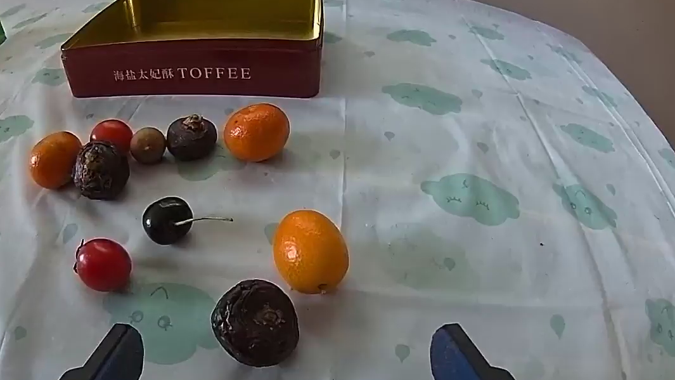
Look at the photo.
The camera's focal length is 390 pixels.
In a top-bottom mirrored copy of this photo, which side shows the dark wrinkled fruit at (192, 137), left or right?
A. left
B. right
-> A
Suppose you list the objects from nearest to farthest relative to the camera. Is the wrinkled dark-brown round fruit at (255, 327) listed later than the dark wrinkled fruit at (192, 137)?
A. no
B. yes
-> A
